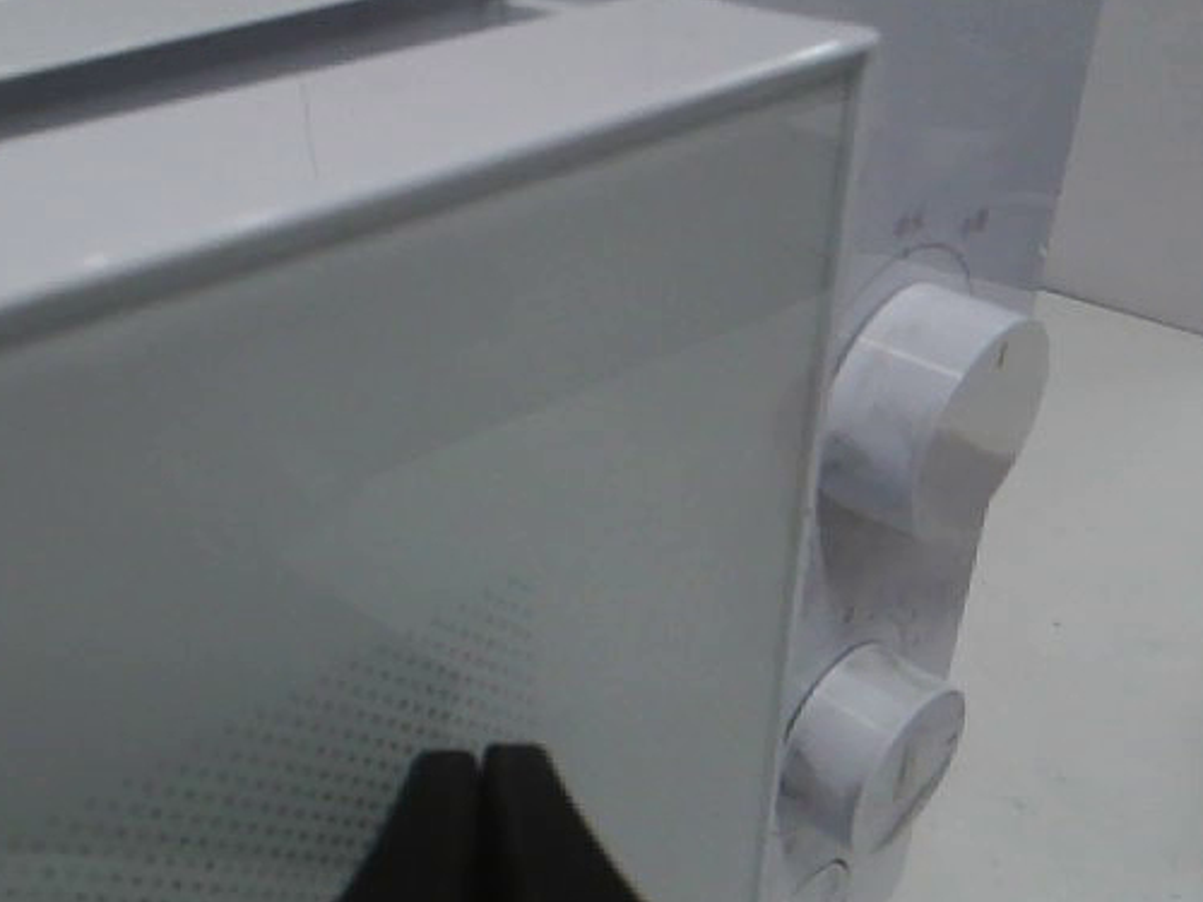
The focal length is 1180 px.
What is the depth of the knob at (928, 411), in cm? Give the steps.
Physical span ≈ 3.7 cm
Endpoints: (883, 520), (976, 298)
Span in pixels = √((976 - 883)² + (520 - 298)²) = 241 px
Depth = focal length · physical span / span in pixels = 1180 · 3.7 / 241 = 18.1 cm
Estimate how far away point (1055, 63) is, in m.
0.198
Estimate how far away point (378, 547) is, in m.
0.108
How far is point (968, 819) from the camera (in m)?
0.347
